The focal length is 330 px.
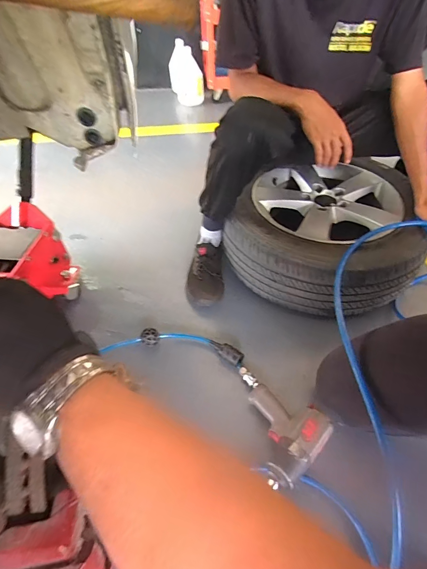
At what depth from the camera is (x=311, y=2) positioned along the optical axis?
69.3 cm

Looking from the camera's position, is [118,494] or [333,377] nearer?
[118,494]

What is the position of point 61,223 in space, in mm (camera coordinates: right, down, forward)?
(-520, -210, 1164)

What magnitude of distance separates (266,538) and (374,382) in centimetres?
44.9

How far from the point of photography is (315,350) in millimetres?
820

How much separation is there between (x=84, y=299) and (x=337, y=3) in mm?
950

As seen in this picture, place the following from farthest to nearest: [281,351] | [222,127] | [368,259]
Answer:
[281,351], [368,259], [222,127]

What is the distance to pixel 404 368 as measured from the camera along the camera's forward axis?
1.681 feet

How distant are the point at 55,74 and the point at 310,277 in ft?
1.999

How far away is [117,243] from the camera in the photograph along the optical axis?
3.770 ft

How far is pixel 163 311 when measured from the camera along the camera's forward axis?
37.58 inches

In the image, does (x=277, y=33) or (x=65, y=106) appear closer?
(x=65, y=106)

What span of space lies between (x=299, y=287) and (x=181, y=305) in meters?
0.372

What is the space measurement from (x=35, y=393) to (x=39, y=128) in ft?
1.326

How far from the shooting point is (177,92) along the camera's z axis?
1.985m

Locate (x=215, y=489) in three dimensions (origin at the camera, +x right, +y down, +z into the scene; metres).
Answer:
(0.002, 0.118, 0.187)

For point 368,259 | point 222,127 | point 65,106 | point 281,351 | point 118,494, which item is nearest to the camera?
point 118,494

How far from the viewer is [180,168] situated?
1.626 m

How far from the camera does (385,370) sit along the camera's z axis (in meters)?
0.532

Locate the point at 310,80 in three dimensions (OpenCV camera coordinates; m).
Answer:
(0.268, -0.558, 0.877)

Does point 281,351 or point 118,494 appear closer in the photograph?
point 118,494

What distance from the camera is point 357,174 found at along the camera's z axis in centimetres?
101.9

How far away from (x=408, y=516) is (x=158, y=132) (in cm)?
176.8
